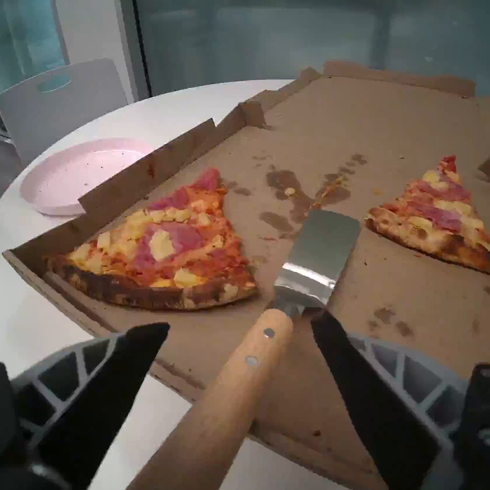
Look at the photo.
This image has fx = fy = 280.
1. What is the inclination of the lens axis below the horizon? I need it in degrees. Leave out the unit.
43
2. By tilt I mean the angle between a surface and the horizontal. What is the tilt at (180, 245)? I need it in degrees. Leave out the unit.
7
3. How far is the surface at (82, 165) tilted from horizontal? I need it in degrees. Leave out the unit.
2
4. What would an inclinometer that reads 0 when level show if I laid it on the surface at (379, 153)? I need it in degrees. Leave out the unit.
0
